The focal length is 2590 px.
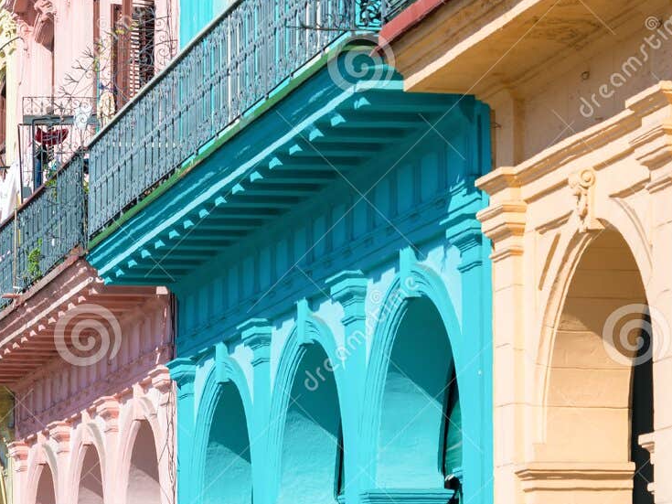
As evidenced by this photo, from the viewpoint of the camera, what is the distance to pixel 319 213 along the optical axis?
14750 millimetres

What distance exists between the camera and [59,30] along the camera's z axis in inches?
881

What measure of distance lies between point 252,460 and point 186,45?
2.85 meters

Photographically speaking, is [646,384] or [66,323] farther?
[66,323]

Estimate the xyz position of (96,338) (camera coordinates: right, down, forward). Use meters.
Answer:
(-1.90, 0.69, 20.49)

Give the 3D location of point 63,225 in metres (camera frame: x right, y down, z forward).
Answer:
(-2.00, -0.19, 18.95)

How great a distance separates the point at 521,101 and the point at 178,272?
18.4 ft

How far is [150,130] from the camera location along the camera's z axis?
16.1m

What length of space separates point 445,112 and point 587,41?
5.22 feet

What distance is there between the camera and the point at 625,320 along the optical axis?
460 inches

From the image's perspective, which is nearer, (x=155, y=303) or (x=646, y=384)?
(x=646, y=384)

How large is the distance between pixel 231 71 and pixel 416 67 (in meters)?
2.72

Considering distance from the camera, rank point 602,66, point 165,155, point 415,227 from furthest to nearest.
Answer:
1. point 165,155
2. point 415,227
3. point 602,66

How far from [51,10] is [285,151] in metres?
9.94

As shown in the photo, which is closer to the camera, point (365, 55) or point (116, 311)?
point (365, 55)

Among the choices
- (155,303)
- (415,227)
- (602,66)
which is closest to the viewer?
(602,66)

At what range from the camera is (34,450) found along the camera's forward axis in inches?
914

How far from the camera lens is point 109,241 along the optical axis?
1686 centimetres

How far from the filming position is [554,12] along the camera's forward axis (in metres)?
10.7

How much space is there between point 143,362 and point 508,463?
754cm

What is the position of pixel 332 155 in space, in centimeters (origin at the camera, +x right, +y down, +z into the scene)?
(-2, -50, 1337)

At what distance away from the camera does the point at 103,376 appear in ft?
67.0

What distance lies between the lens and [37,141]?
69.4ft
